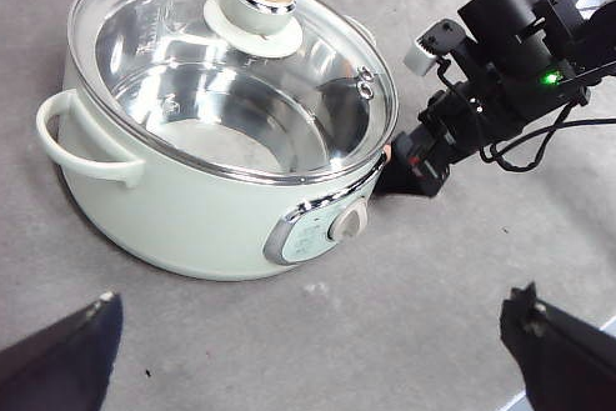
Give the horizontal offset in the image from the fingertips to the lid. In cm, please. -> 4.3 cm to the left
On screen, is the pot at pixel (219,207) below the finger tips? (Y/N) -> N
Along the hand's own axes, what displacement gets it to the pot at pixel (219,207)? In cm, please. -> 6.1 cm to the left / 6.1 cm down / 21.8 cm forward
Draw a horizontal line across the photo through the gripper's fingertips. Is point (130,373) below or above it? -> below
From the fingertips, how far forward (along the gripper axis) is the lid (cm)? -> about 26.9 cm
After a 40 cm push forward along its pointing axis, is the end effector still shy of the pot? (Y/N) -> N
